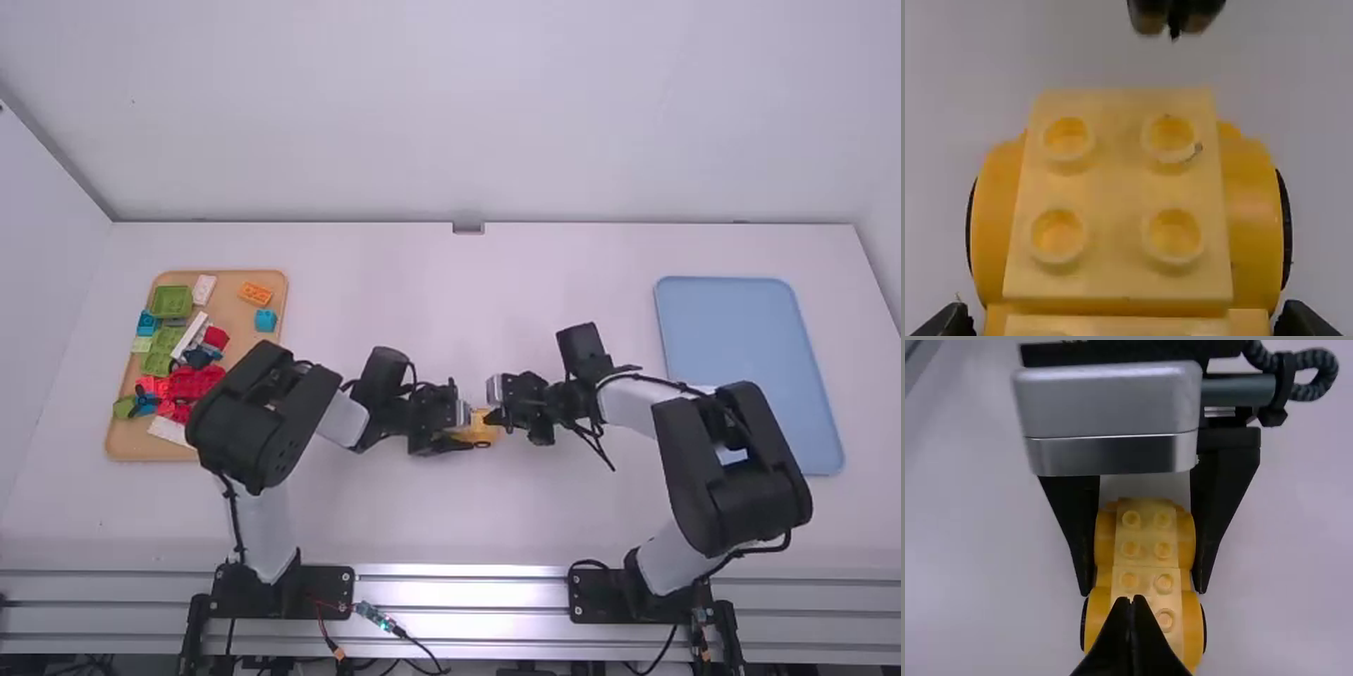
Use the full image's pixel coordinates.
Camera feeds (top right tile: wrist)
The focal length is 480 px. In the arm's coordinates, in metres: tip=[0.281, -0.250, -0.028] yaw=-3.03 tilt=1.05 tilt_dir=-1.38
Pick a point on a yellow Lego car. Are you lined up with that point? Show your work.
Yellow Lego car: at (1115, 272)
Spot straight below the gripper: (1115, 333)
Error right in the picture: about 0.005 m
Error up in the picture: about -0.001 m
Picture right, in the arm's axes = (cos(yaw), sin(yaw)) = (cos(-3.03), sin(-3.03)) = (-0.994, -0.111)
Picture up, in the arm's axes = (-sin(yaw), cos(yaw)) = (0.111, -0.994)
Move = error right * picture right + error up * picture up = 0.005 * (-0.994, -0.111) + (-0.001) * (0.111, -0.994) = (-0.005, 0.000) m
Goal = tip + move = (0.281, -0.250) + (-0.005, 0.000) = (0.276, -0.250) m
Length of the move = sqrt((-0.005)^2 + 0.000^2) = 0.005 m
Lined up (within 0.02 m)? 0.005 < 0.02, so yes
